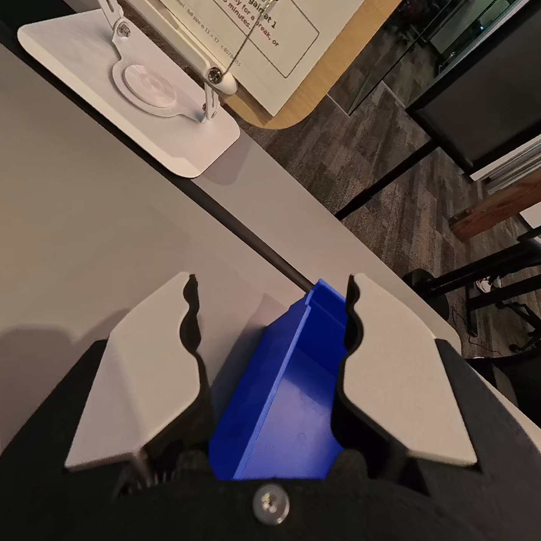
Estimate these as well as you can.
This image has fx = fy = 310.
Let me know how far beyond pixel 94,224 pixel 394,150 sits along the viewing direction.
~2508 mm

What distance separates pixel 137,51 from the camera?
~427 mm

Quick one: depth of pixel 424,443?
~60 mm

